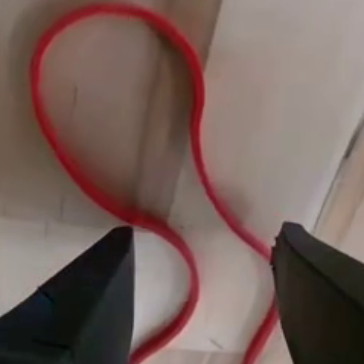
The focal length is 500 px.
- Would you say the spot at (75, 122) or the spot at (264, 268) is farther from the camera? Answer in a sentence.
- That's the spot at (264, 268).
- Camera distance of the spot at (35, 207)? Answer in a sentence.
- It's about 10.6 cm away.
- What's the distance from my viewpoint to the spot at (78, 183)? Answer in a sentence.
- It's roughly 10.4 cm from the lens.
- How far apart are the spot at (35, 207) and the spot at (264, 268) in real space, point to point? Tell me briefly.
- 5.7 cm
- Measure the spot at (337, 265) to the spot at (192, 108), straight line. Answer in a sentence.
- That's roughly 4.0 cm.
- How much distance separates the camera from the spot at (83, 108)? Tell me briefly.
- Roughly 9.6 cm from the viewpoint.
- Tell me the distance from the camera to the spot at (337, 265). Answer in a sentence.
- It's roughly 8.4 cm from the lens.
